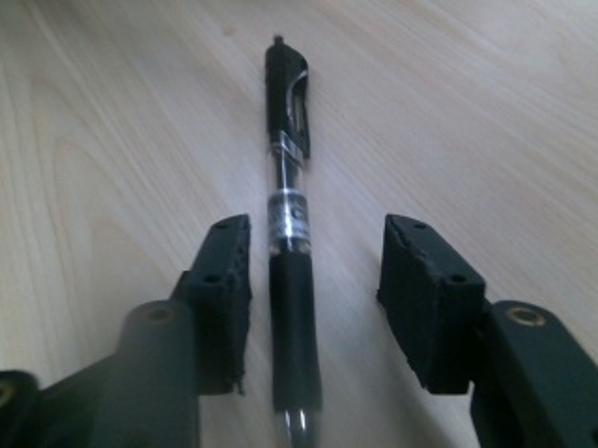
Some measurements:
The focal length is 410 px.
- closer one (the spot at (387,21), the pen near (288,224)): the pen near (288,224)
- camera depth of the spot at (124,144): 14 cm
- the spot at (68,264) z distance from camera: 12 cm
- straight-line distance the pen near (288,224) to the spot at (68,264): 7 cm
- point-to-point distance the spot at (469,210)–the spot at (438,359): 7 cm
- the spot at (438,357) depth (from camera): 6 cm
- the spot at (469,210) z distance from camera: 12 cm
